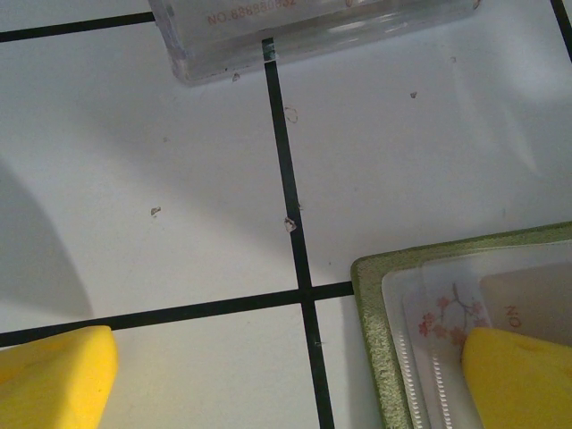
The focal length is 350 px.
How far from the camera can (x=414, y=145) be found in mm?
110

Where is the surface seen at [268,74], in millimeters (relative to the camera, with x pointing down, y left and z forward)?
(-47, 5, 116)

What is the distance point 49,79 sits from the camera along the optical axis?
0.384 feet

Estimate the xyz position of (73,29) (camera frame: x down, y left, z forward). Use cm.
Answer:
(-6.4, 7.2, 12.0)

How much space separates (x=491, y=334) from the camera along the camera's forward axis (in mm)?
85

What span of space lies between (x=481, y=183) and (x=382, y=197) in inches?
1.22

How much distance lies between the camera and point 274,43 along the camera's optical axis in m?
0.114

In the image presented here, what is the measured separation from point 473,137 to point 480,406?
7.7cm

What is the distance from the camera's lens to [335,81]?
4.52 inches

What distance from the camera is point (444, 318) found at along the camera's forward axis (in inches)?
3.88

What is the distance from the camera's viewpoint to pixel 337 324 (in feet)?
0.330

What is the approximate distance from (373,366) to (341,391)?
11mm

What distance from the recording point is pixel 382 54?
0.382 feet

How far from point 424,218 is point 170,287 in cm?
7.8

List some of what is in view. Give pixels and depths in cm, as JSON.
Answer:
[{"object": "card holder", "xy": [438, 299], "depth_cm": 10.0}]
